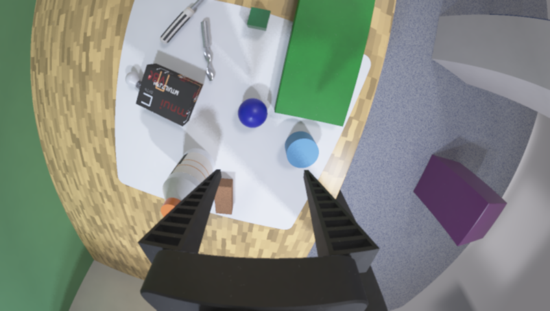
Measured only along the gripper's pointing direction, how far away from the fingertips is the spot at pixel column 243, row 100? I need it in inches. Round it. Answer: I'd say 5 inches.
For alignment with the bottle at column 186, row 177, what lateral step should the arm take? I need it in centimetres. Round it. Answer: About 10 centimetres left, I think.
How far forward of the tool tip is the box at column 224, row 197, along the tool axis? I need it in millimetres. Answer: Roughly 91 millimetres ahead of the tips.
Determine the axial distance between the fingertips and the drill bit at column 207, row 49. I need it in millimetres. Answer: 104 millimetres.
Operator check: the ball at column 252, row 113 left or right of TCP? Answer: For the ball at column 252, row 113, it's left.
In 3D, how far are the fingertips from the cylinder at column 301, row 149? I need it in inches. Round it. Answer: Roughly 4 inches.
